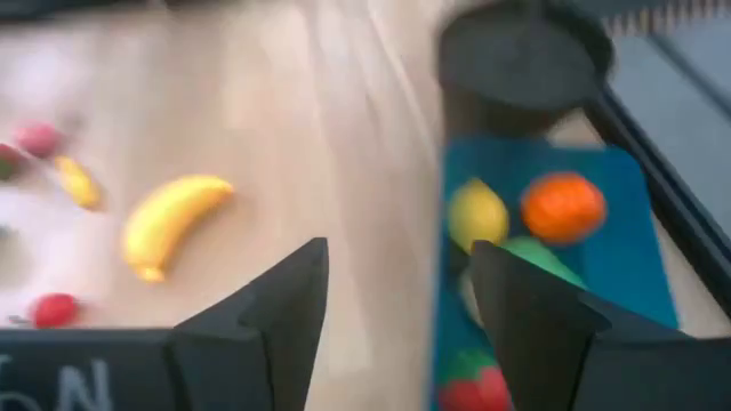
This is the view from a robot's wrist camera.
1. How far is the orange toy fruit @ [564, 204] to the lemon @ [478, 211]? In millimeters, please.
58 millimeters
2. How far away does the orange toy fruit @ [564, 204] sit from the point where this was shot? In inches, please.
9.8 inches
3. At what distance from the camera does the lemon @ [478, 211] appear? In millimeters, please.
256 millimeters
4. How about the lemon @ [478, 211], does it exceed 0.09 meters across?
no
